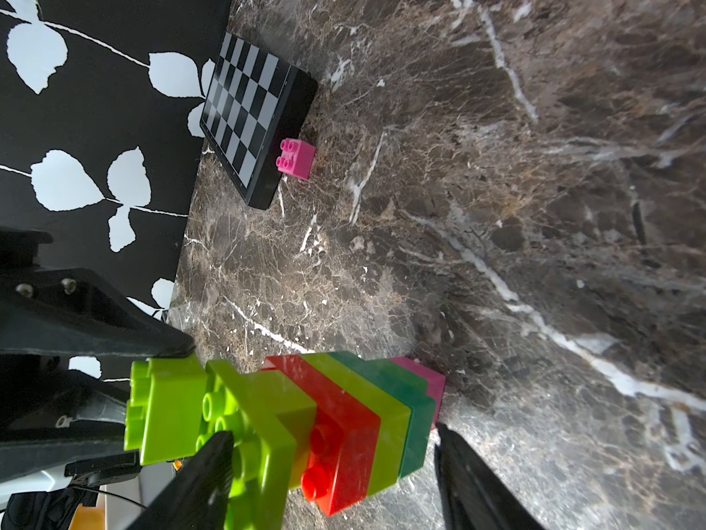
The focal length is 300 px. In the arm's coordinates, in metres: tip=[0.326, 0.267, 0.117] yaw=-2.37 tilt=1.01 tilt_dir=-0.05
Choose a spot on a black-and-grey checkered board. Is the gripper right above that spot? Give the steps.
Black-and-grey checkered board: at (246, 85)
Where the gripper would land: (357, 435)
Offset right in the image: about -0.237 m
Offset up in the image: about 0.323 m
Image right, in the arm's axes = (cos(yaw), sin(yaw)) = (cos(-2.37), sin(-2.37)) = (-0.717, -0.697)
Image up, in the arm's axes = (-sin(yaw), cos(yaw)) = (0.697, -0.717)
Move = offset right * image right + offset up * image up = -0.237 * (-0.717, -0.697) + 0.323 * (0.697, -0.717) = (0.395, -0.066) m
Goal = tip + move = (0.326, 0.267) + (0.395, -0.066) = (0.721, 0.201) m
Distance to move = sqrt(0.395^2 + (-0.066)^2) = 0.400 m
Lined up (within 0.02 m)? 0.400 >= 0.02, so no
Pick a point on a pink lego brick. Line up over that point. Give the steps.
Pink lego brick: at (296, 159)
Where the gripper would land: (357, 435)
Offset right in the image: about -0.143 m
Offset up in the image: about 0.191 m
Image right, in the arm's axes = (cos(yaw), sin(yaw)) = (cos(-2.37), sin(-2.37)) = (-0.717, -0.697)
Image up, in the arm's axes = (-sin(yaw), cos(yaw)) = (0.697, -0.717)
Move = offset right * image right + offset up * image up = -0.143 * (-0.717, -0.697) + 0.191 * (0.697, -0.717) = (0.236, -0.037) m
Goal = tip + move = (0.326, 0.267) + (0.236, -0.037) = (0.562, 0.230) m
Distance to move = sqrt(0.236^2 + (-0.037)^2) = 0.239 m
Lined up before the move (within 0.02 m)? 0.239 >= 0.02, so no
